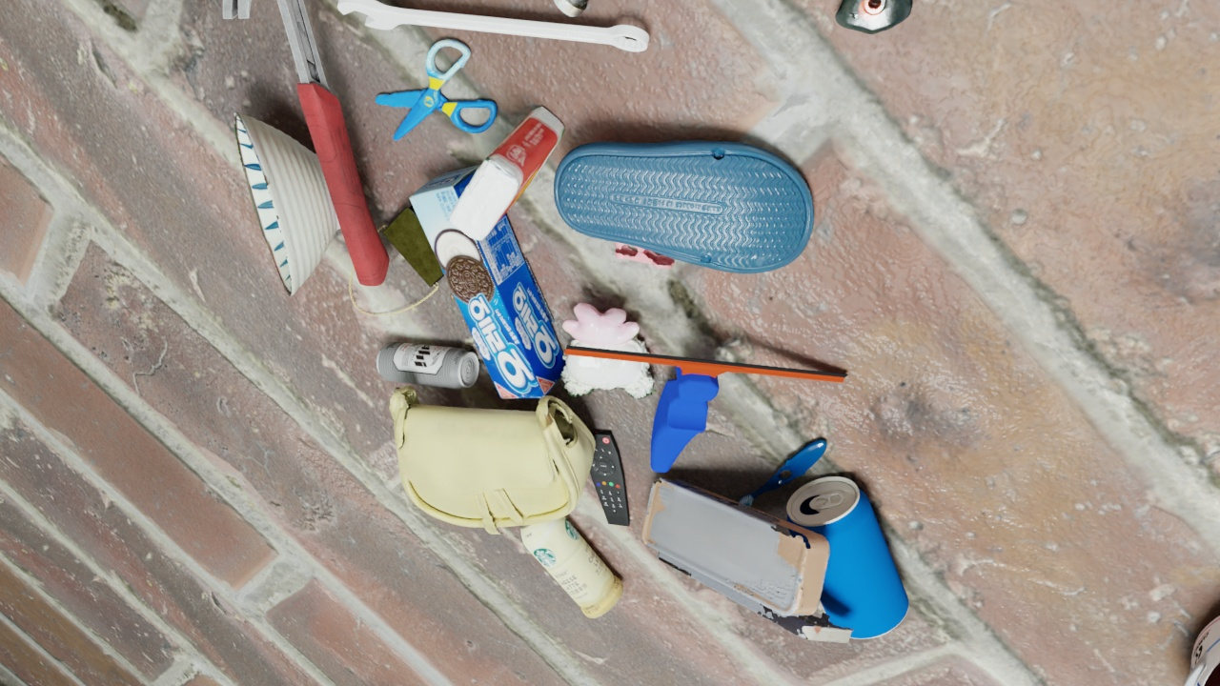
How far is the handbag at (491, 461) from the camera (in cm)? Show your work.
Edges: (398, 459), (593, 459)
True size ~ 20.2 cm
Size in the image = 593 - 398 = 195 px
Focal length ~ 870 px
Depth = focal length * true size / size in the image = 870 * 20.2 / 195 = 90.1 cm
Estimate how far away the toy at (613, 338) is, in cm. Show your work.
Edges: (584, 303), (584, 395)
True size ~ 8.8 cm
Size in the image = 395 - 303 = 92 px
Depth = focal length * true size / size in the image = 870 * 8.8 / 92 = 83.2 cm
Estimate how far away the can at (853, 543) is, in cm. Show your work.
Edges: (817, 478), (880, 636)
True size ~ 16.2 cm
Size in the image = sqrt((880 - 817)**2 + (636 - 478)**2) = 170 px
Depth = focal length * true size / size in the image = 870 * 16.2 / 170 = 82.9 cm
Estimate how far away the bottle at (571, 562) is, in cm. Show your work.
Edges: (530, 524), (607, 612)
True size ~ 13.4 cm
Size in the image = sqrt((607 - 530)**2 + (612 - 524)**2) = 117 px
Depth = focal length * true size / size in the image = 870 * 13.4 / 117 = 99.6 cm
